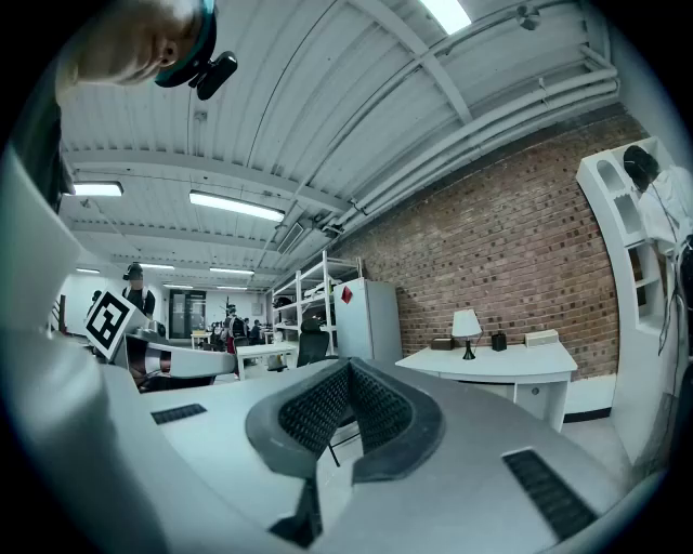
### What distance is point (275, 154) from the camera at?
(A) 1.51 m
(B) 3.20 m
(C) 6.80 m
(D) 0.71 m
(A)

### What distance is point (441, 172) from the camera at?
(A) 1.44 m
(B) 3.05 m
(A)

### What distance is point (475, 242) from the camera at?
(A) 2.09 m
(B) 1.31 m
(B)

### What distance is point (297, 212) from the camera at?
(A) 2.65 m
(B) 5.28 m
(A)

